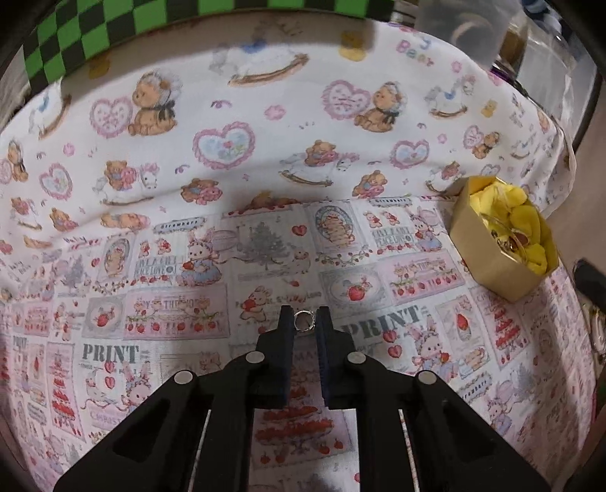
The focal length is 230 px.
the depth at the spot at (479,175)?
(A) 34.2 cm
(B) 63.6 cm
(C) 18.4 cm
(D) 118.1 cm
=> (C)
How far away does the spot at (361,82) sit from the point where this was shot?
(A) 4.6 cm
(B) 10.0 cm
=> (B)
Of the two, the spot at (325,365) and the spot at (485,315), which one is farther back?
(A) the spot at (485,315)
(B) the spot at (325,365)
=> (A)
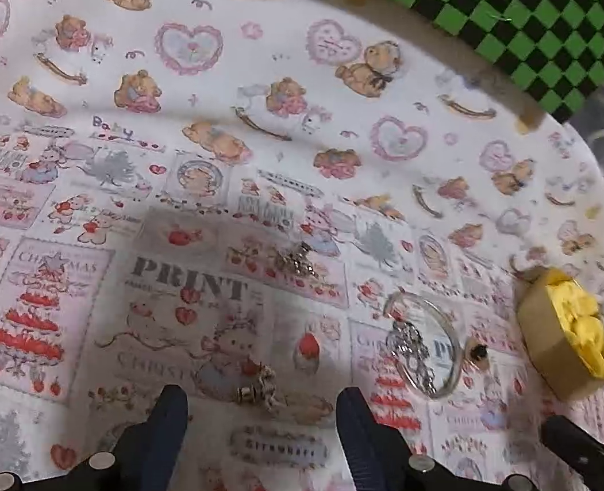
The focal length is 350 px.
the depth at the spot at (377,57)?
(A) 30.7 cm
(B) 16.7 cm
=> (B)
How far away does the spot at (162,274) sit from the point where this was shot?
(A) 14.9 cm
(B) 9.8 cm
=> (A)
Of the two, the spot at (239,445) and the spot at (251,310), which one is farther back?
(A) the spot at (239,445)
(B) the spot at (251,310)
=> (B)
